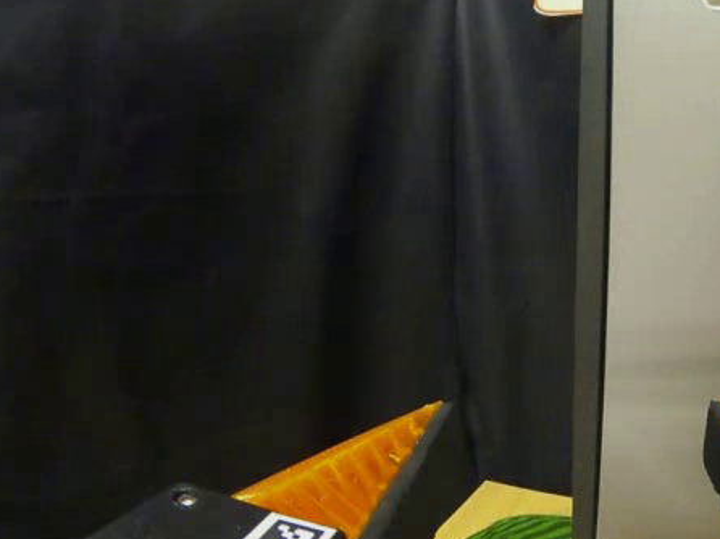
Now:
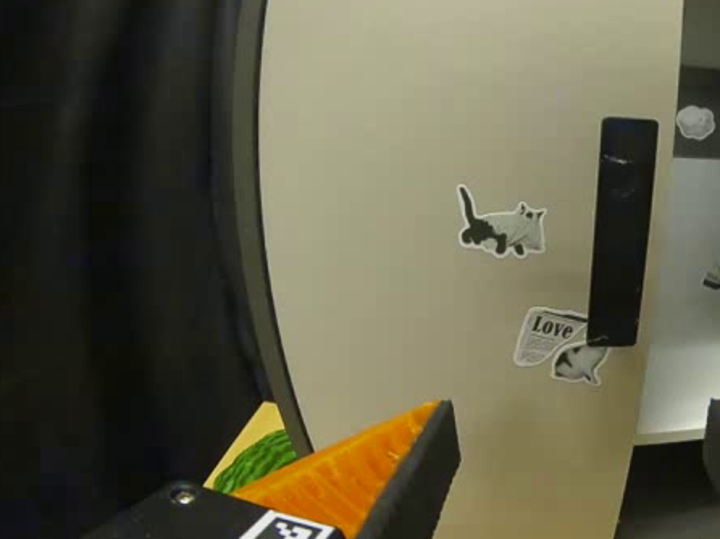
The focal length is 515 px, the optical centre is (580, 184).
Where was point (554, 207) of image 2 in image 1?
out of view
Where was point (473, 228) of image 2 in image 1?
out of view
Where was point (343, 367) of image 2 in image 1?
[668, 494]
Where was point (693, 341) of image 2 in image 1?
out of view
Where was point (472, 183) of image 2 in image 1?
out of view
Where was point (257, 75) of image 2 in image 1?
[608, 200]
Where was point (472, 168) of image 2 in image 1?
out of view
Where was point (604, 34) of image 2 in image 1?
out of view
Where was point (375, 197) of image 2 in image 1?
out of view
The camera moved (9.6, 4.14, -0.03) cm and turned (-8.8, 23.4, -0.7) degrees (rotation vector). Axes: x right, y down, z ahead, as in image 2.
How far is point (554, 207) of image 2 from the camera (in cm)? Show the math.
Same point in image 1: out of view, so can't triangulate
Depth ~ 30.0 cm
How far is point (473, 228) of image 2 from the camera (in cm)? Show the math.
Same point in image 1: out of view, so can't triangulate
Depth ~ 29.7 cm
